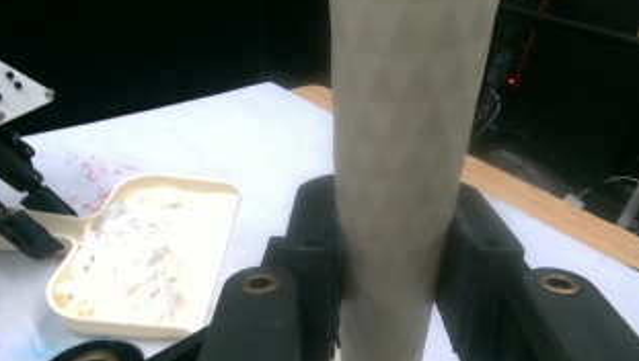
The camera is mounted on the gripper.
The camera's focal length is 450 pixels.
**Question:** What's the depth of pixel x=407, y=343 in this frame?
**Answer:** Maybe 4.0in.

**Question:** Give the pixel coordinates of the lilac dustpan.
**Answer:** I can't see the lilac dustpan here.

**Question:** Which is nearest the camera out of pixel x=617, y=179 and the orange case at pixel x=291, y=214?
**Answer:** I don't see any orange case in this image.

**Question:** dustpan visible? True or false?
**Answer:** True

